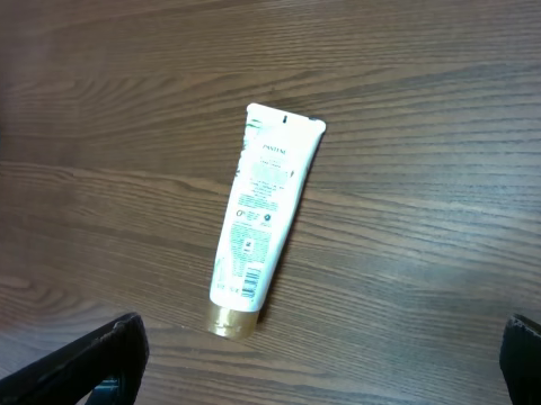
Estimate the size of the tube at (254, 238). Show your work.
True span: about 21.5 cm
Endpoints: (229, 338), (287, 112)
Span in pixels = sqrt((287 - 229)^2 + (338 - 112)^2) = 233 px
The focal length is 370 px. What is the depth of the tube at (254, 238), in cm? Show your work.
Distance from the camera = focal length * true span / span in pixels = 370 * 21.5 / 233 = 34.1 cm
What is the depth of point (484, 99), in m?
0.304
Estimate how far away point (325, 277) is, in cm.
33.9
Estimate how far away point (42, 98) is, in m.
0.533
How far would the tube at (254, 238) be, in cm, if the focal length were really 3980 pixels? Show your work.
Distance from the camera = focal length * true span / span in pixels = 3980 * 21.5 / 233 = 367.3 cm
